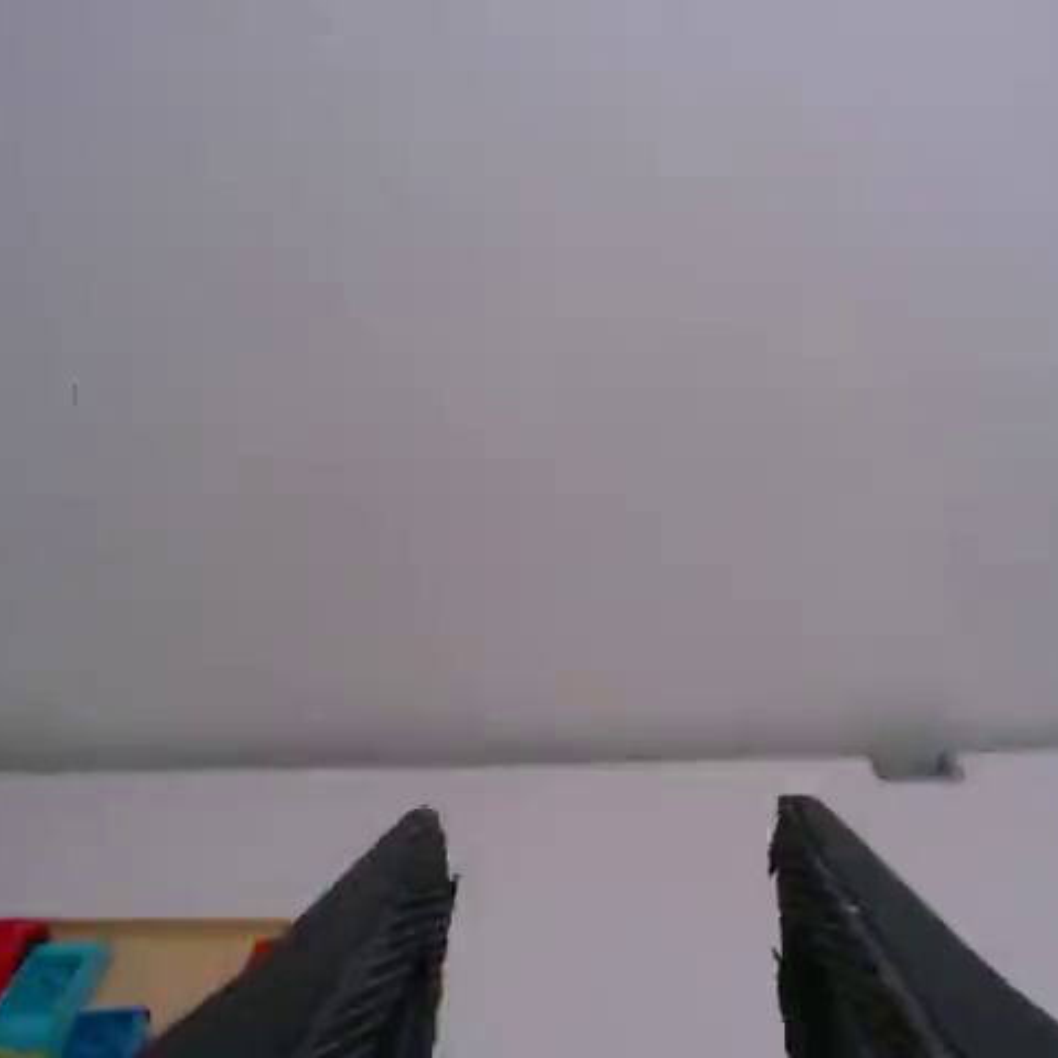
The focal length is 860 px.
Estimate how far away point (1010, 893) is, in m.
0.527
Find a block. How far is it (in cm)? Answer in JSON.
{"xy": [54, 981], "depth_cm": 43.7}
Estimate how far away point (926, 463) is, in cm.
58.1
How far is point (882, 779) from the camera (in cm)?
63.4
